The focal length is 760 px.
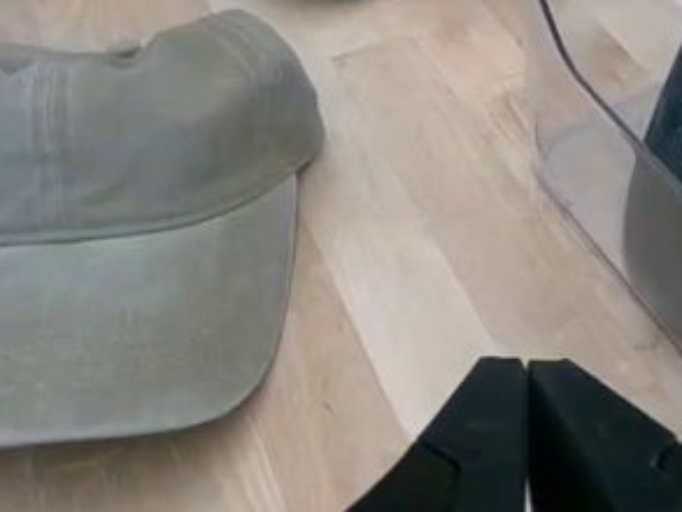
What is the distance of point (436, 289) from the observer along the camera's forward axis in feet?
1.009

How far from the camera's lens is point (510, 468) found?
6.8cm

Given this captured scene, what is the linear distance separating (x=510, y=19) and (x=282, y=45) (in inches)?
5.82

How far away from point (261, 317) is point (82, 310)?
2.52 inches

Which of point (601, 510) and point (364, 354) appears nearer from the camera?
point (601, 510)

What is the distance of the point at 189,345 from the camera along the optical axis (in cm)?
27.5

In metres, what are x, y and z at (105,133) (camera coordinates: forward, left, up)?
(0.283, 0.082, 0.044)

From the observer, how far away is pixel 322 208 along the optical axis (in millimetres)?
342

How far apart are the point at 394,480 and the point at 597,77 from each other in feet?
1.128

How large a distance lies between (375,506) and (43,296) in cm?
23.7

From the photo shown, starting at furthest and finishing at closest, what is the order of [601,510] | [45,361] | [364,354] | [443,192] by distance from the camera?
[443,192] > [364,354] > [45,361] > [601,510]

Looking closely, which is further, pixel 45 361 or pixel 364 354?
pixel 364 354

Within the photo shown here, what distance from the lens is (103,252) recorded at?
0.926 ft

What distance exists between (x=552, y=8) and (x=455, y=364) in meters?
0.228

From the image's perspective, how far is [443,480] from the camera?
66mm

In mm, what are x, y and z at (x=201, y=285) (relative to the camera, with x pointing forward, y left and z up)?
(287, 50, -11)

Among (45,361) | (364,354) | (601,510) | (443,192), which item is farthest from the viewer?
(443,192)

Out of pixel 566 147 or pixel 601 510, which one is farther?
pixel 566 147

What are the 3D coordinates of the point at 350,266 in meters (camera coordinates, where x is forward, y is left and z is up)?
(0.321, -0.005, -0.004)

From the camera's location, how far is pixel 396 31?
41.0 cm

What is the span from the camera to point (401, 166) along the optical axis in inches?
13.77

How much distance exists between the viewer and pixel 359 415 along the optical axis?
11.03 inches

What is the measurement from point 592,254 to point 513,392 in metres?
0.235
